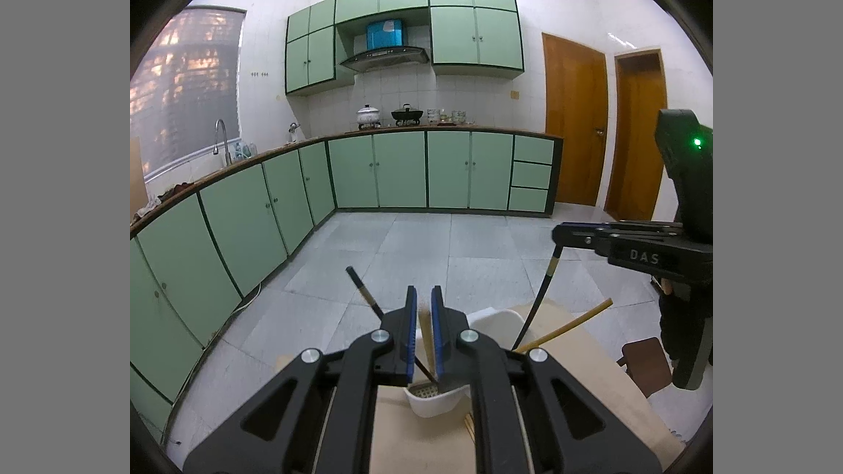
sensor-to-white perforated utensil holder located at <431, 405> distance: 18 cm.
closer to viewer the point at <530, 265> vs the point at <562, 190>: The point at <530, 265>.
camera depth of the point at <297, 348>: 83 cm.
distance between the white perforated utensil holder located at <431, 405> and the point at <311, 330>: 98 cm.
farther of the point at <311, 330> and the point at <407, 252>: The point at <407, 252>.
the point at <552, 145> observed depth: 156 cm.
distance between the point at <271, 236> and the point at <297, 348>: 78 cm.
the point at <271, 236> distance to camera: 123 cm.
